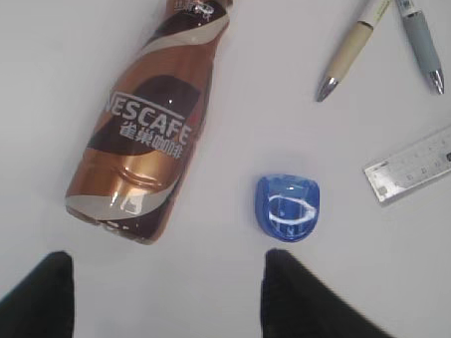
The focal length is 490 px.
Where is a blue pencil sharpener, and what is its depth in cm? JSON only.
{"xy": [288, 198], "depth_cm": 29.6}
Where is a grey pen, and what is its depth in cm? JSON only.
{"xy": [415, 26], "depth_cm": 31.9}
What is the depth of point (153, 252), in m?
0.306
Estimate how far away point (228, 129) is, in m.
0.313
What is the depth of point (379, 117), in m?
0.325
